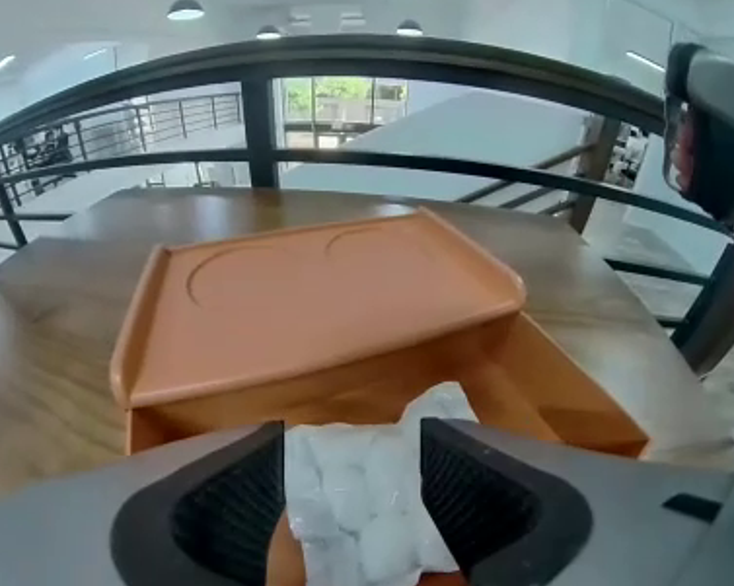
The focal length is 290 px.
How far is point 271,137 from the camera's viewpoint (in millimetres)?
594

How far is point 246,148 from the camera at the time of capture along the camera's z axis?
61.2 cm

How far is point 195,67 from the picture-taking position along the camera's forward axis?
0.467 metres

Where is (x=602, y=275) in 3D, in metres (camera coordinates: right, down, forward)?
(0.349, -0.024, 0.375)

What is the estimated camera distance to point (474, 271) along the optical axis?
0.218 m

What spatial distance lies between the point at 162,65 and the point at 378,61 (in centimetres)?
48.1

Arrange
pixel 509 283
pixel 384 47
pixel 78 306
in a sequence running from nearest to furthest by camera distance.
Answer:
pixel 509 283 < pixel 78 306 < pixel 384 47

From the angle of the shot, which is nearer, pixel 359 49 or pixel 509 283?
pixel 509 283

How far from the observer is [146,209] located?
1.650 feet

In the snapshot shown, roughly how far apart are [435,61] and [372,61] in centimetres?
11.2

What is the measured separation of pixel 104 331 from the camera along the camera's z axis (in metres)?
0.243

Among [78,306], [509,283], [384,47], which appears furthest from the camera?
[384,47]

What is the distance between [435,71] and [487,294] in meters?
0.477

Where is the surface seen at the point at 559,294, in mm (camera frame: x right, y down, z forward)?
(241, 4, 335)

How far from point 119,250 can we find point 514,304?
52.8 centimetres

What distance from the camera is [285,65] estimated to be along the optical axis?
0.469 metres

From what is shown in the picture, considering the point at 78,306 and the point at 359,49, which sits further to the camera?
the point at 359,49

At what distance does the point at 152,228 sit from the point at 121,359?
42.5cm

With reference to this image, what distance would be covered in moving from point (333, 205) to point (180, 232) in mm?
271

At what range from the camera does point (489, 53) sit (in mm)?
413

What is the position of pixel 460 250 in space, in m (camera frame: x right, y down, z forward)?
(0.075, -0.034, 0.231)

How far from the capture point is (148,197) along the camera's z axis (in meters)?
0.555
